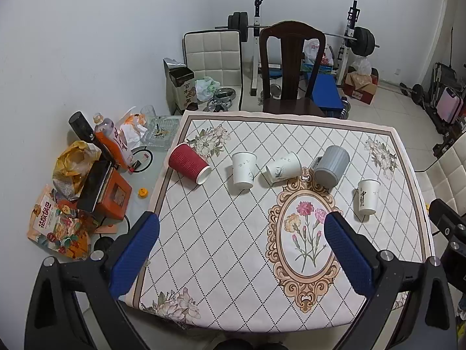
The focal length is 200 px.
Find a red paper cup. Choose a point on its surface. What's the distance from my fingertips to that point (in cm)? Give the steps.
Where the fingertips would meet: at (240, 205), depth: about 13.1 cm
Red paper cup: at (183, 160), depth: about 56.0 cm
Ahead = object depth - fingertip depth = 56.0 - 13.1 = 42.9 cm
Right of the fingertips: about -16.3 cm
Down from the fingertips: about -1.5 cm
Distance = sqrt(ahead^2 + right^2 + down^2) = sqrt(42.9^2 + (-16.3)^2 + (-1.5)^2) = 45.9 cm
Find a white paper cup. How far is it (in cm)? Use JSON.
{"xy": [368, 188], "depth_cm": 48.8}
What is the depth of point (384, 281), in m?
0.052
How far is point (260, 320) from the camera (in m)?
0.350
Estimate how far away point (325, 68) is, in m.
1.915
